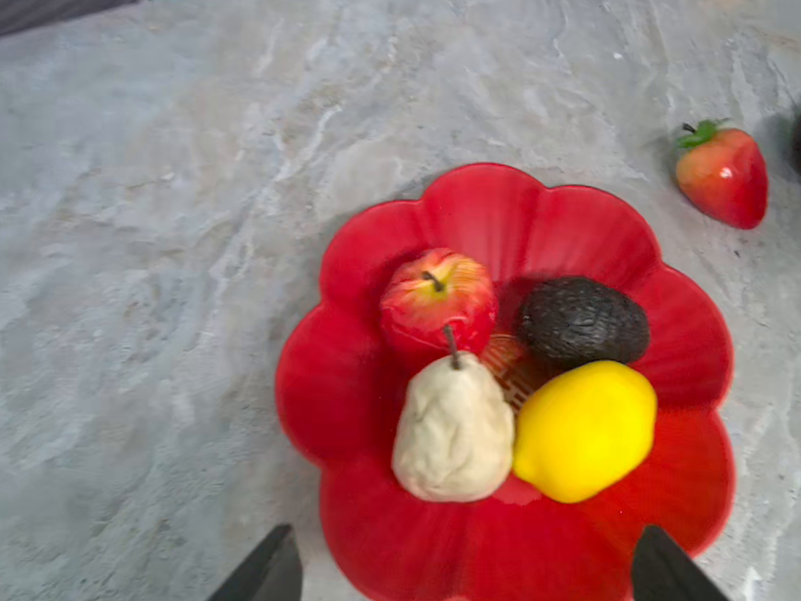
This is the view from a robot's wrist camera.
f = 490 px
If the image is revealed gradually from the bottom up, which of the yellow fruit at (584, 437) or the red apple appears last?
the red apple

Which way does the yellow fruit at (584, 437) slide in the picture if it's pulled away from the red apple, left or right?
right

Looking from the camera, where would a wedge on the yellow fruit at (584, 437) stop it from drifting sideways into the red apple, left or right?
left

